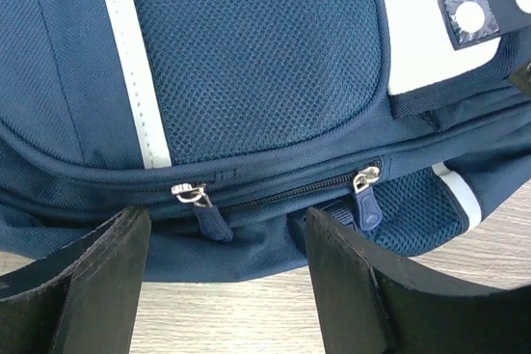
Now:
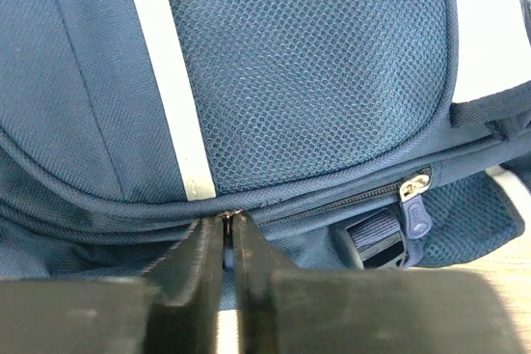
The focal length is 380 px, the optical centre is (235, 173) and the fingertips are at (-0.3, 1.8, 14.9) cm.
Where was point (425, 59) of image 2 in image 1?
[360, 47]
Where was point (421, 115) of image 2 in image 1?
[361, 96]
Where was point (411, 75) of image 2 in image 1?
[350, 60]
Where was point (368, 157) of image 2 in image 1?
[315, 133]
